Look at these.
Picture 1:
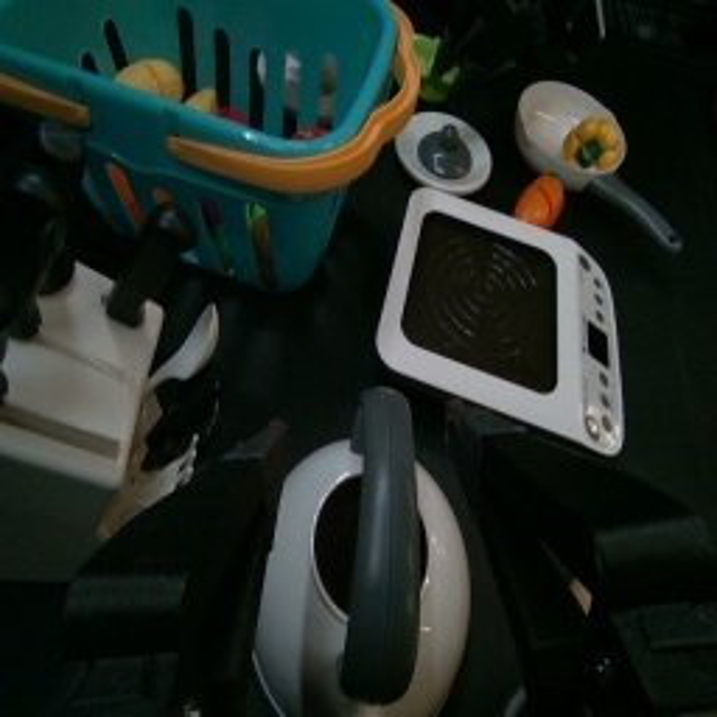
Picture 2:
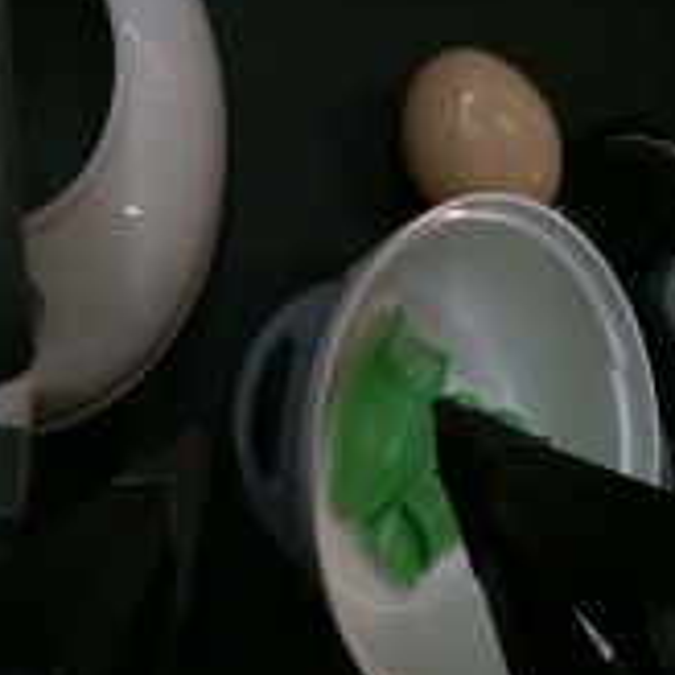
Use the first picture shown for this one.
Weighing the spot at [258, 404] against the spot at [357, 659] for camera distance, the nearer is the spot at [357, 659].
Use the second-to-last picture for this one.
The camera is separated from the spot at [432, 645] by 7.8 inches.
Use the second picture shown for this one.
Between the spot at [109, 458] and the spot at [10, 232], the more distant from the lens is the spot at [109, 458].
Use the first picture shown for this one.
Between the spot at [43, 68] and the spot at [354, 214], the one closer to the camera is the spot at [43, 68].
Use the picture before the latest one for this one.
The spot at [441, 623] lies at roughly 7.9 inches from the camera.
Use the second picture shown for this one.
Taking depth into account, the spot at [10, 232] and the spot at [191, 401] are 4.4 inches apart.
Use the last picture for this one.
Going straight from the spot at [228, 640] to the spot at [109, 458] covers 2.2 inches.
